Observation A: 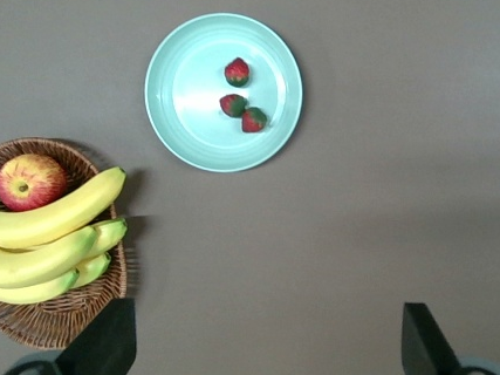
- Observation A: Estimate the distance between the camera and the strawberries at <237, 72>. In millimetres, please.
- 557 millimeters
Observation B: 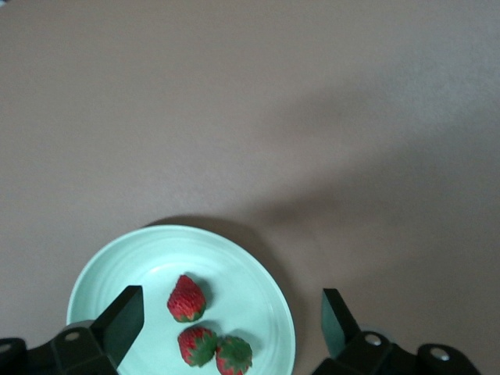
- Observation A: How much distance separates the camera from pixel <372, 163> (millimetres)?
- 581 millimeters
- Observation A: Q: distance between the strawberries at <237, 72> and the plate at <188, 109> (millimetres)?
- 85 millimeters
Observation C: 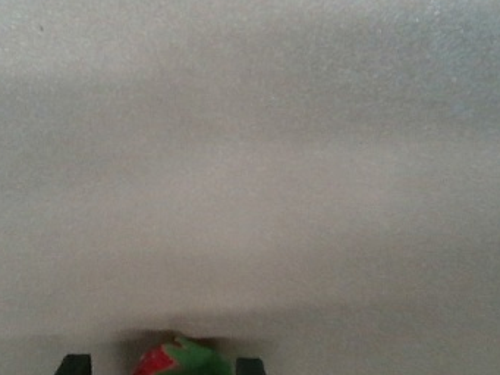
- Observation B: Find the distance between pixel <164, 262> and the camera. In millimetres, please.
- 269 millimeters
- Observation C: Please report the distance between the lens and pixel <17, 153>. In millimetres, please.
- 149 millimeters
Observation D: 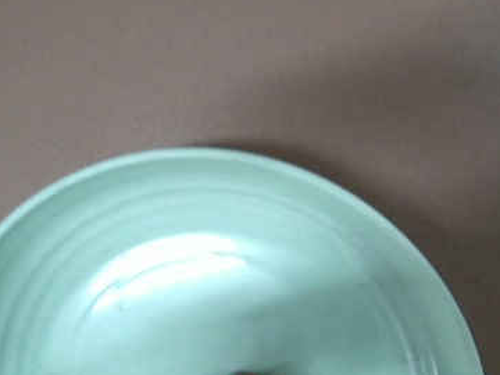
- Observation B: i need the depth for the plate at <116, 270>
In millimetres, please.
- 269 millimeters
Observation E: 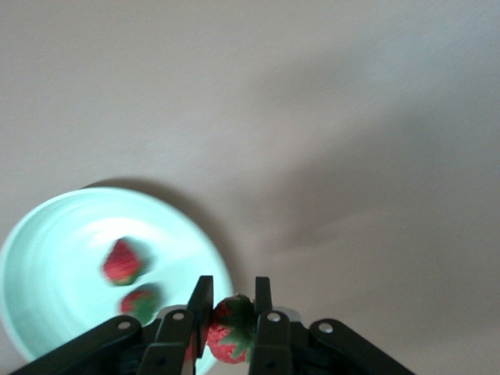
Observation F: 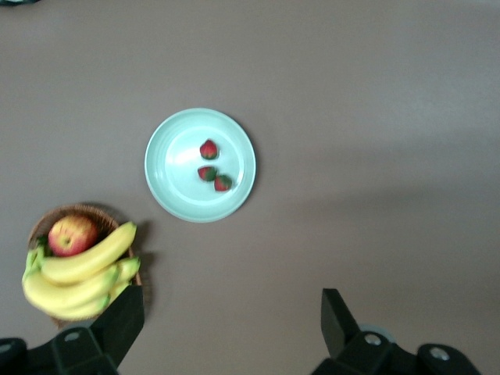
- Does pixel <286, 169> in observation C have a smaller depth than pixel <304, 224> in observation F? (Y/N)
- Y
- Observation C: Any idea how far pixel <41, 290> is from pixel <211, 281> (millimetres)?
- 49 millimeters
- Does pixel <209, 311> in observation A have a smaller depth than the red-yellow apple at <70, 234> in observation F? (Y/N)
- N
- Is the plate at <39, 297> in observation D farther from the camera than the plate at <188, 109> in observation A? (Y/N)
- N
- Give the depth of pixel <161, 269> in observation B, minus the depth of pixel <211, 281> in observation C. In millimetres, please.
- 109 millimeters
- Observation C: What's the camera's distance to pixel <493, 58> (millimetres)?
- 152 millimeters
